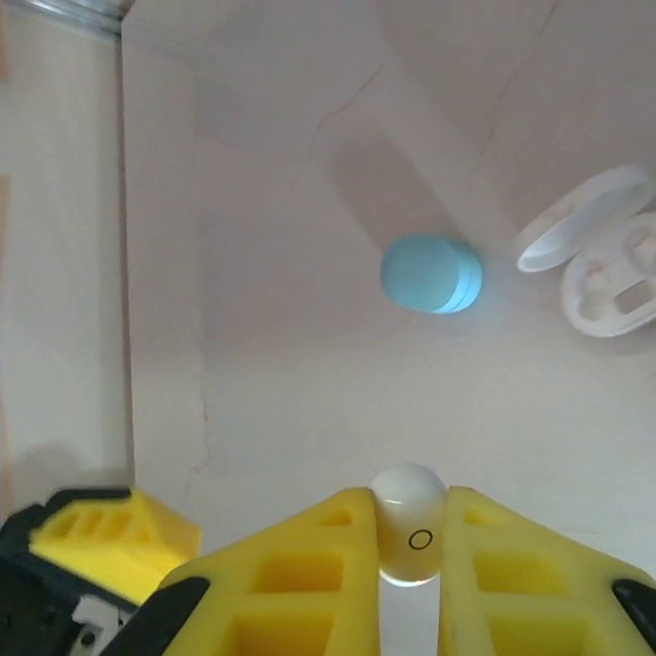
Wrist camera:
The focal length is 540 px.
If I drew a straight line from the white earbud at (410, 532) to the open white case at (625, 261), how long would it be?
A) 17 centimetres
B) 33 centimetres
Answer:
A)
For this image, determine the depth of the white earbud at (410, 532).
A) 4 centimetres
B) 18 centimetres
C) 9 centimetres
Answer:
C)
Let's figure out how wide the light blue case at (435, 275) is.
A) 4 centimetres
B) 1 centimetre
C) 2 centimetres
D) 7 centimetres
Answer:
A)
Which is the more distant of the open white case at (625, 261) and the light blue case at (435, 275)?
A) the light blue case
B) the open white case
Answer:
A)
